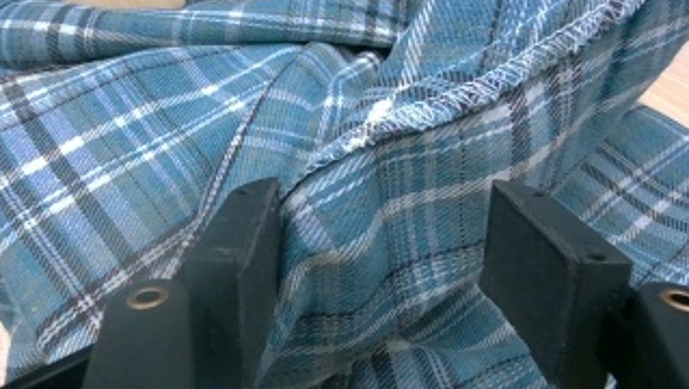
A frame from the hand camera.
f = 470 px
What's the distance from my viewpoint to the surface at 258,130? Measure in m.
0.152 meters.
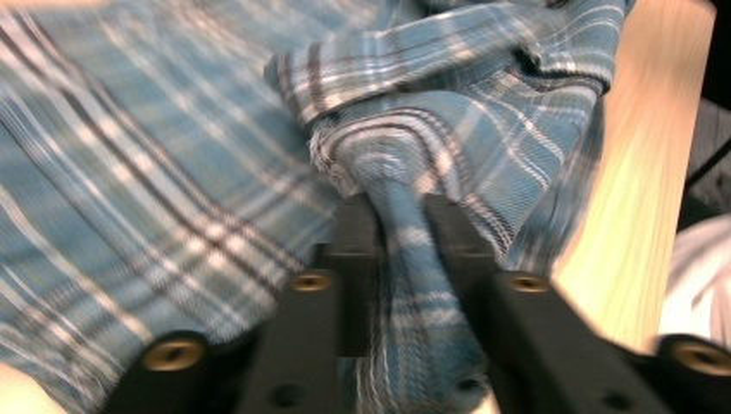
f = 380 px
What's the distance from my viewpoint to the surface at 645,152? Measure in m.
0.253 meters.
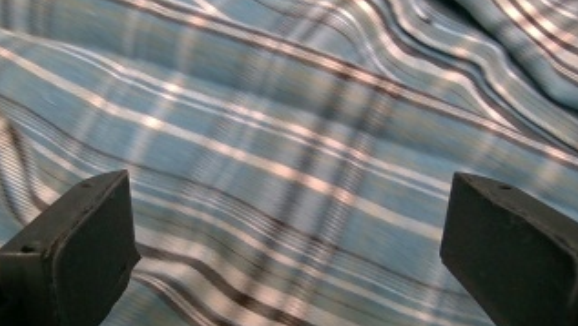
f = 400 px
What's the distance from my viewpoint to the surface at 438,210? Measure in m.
0.127 meters.
